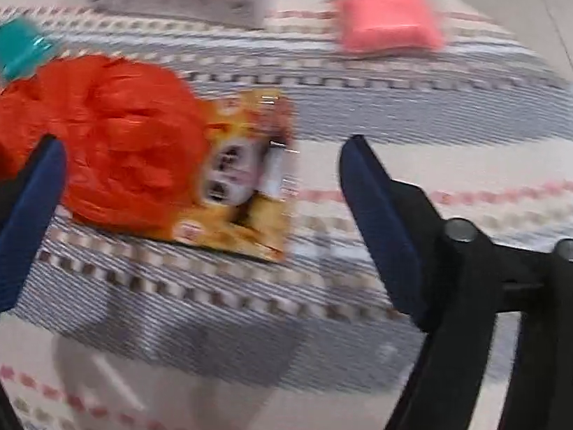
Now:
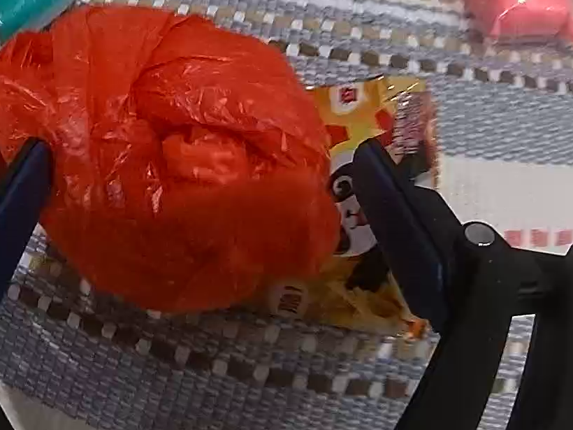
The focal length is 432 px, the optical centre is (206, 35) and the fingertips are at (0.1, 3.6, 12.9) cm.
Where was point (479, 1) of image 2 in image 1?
[346, 29]
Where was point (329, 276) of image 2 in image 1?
[217, 218]
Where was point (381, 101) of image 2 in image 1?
[255, 104]
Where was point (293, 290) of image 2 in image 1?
[193, 228]
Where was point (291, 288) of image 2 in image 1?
[192, 226]
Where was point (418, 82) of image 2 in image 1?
[280, 90]
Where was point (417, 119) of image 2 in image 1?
[277, 115]
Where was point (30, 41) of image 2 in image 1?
[24, 78]
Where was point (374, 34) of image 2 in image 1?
[264, 62]
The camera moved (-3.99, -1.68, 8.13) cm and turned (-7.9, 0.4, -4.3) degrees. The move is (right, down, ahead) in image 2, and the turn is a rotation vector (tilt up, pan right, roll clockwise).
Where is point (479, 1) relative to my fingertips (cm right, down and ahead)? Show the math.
In image 1: (346, 29)
Lens distortion: too large to triangulate
Depth: about 16.3 cm
Right of the camera: about 12.1 cm
Down from the camera: about -1.5 cm
Offset = (right, down, depth) - fingertips = (12.1, -1.5, 16.3) - (0.1, 3.6, 12.9) = (12.0, -5.1, 3.4) cm
Is that point where the fingertips would close? no
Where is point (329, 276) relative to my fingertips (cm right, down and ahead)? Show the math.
In image 1: (217, 218)
Lens distortion: too large to triangulate
Depth: about 11.4 cm
Right of the camera: about 3.8 cm
Down from the camera: about 7.4 cm
Offset = (right, down, depth) - fingertips = (3.8, 7.4, 11.4) - (0.1, 3.6, 12.9) = (3.7, 3.8, -1.5) cm
Is that point where the fingertips would close? no
